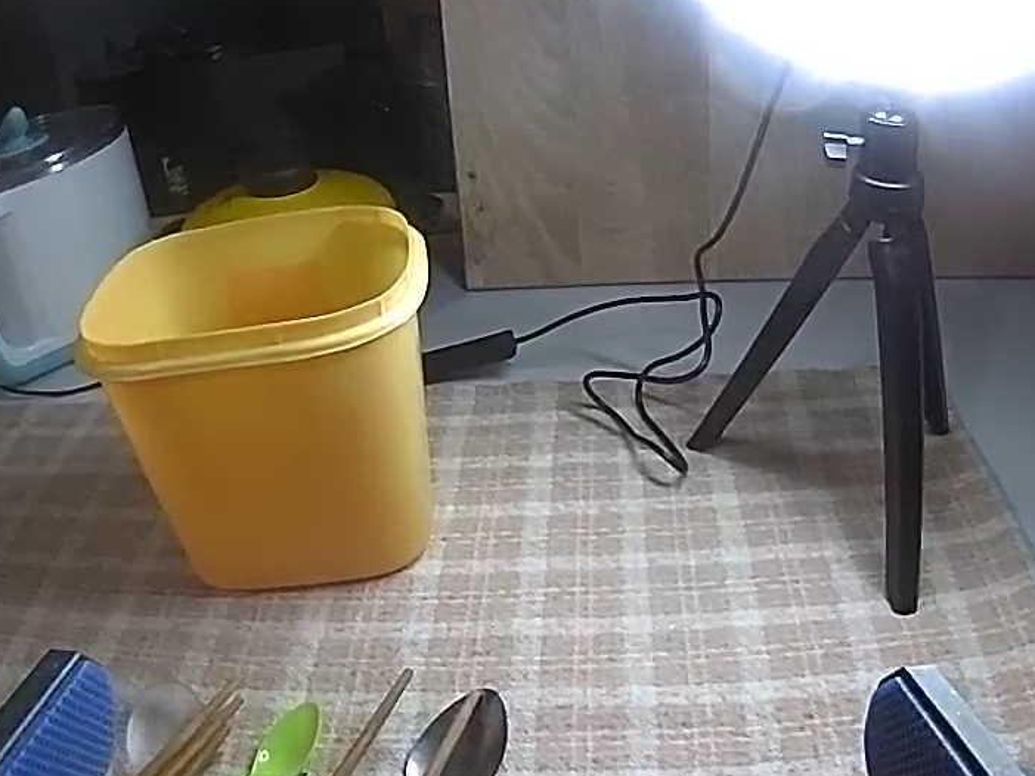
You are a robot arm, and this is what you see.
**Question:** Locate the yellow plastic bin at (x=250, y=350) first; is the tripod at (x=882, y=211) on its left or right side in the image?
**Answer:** right

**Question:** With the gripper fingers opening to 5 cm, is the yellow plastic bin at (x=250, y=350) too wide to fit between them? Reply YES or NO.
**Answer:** YES

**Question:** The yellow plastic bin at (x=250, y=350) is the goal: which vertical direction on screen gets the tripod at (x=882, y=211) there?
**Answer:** down

